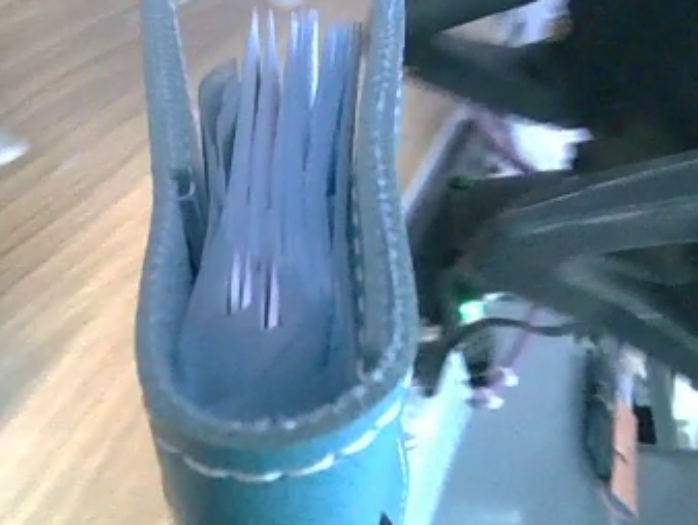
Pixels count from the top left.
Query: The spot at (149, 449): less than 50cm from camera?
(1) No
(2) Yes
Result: 2
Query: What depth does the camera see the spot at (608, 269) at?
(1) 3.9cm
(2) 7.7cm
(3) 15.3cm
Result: 3
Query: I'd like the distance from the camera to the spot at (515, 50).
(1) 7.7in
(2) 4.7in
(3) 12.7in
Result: 1
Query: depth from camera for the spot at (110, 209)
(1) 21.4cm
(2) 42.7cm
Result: 1
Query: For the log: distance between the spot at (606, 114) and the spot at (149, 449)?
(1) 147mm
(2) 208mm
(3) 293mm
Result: 1
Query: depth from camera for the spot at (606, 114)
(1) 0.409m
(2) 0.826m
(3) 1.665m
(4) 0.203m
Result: 4
